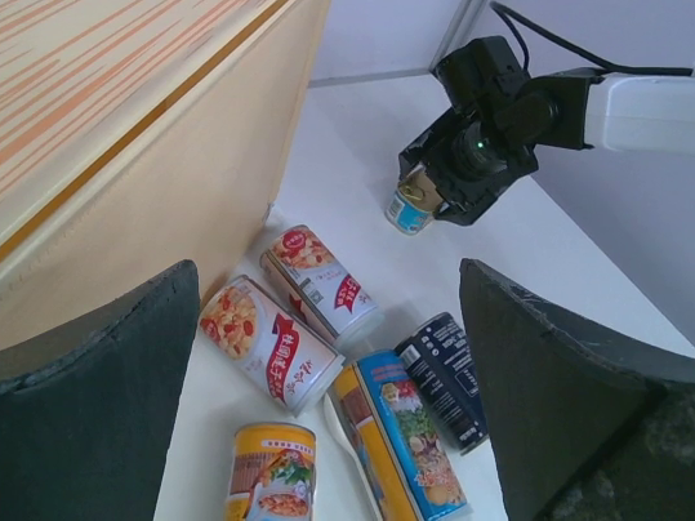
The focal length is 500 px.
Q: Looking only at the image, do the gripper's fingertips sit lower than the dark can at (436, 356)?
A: no
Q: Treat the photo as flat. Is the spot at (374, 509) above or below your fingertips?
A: below
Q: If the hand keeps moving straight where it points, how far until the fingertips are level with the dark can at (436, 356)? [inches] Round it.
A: 4 inches
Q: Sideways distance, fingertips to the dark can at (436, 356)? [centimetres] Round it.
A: 9 centimetres to the right
